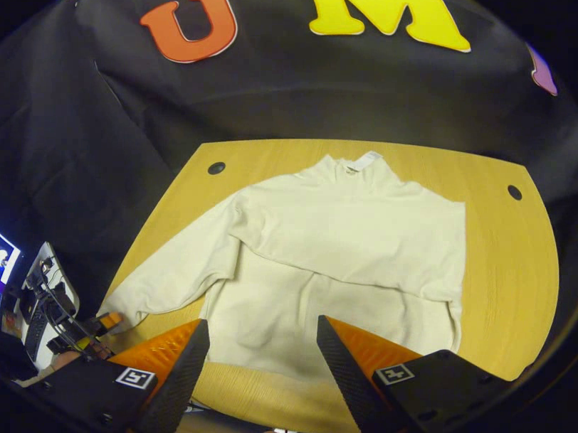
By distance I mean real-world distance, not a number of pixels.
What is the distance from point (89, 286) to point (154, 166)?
0.798m

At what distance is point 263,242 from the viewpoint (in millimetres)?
450

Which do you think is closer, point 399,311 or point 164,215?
point 399,311

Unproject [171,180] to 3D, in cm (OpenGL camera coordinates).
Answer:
(-52.9, 18.7, -93.2)

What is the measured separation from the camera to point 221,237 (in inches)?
18.12

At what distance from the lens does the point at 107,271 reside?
88.4 cm

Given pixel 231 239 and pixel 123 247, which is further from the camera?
pixel 123 247

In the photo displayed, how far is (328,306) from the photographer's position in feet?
1.113

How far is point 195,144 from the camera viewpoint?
0.786 m

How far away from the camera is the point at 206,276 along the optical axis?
386 mm

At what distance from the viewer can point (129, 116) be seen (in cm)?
63.9

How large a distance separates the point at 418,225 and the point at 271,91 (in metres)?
0.521

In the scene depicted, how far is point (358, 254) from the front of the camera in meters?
0.396

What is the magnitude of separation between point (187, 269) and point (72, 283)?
912 mm

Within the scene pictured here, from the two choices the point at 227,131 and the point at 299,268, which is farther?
the point at 227,131

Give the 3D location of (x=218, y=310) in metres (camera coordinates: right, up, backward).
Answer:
(-0.126, -0.197, -0.374)

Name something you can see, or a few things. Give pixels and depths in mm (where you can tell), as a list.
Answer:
- cream garment [332,254]: 407 mm
- wooden table [517,270]

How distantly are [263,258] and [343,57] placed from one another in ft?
1.795
